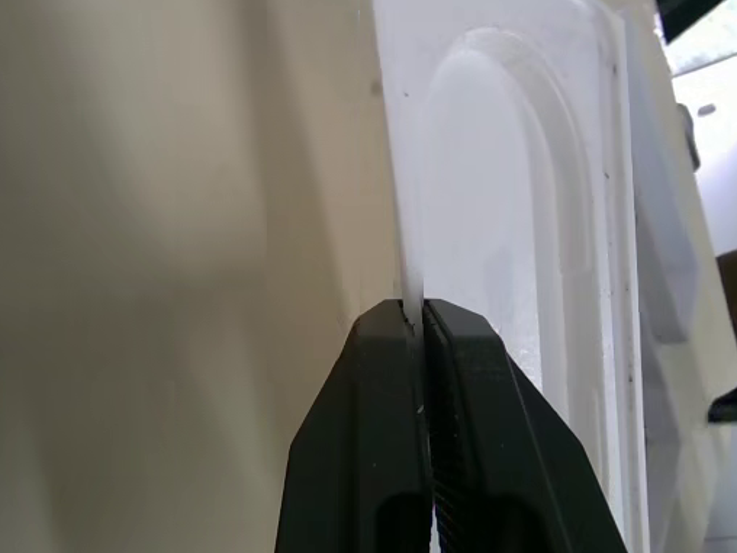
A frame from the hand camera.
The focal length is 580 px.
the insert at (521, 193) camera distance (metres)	0.154
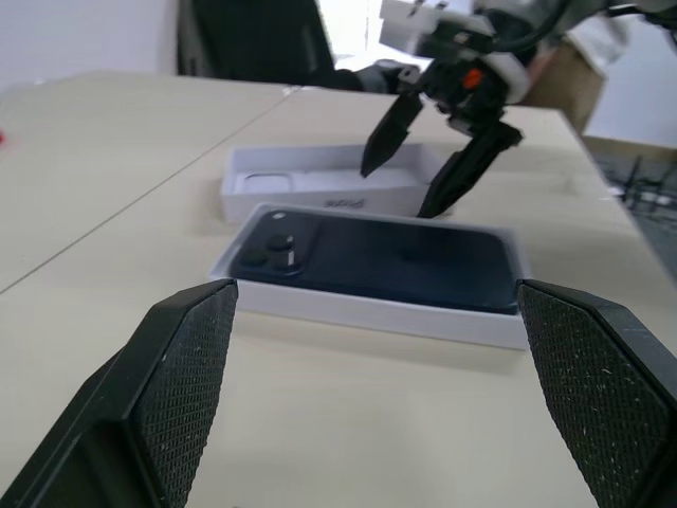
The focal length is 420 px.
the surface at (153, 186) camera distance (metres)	0.354
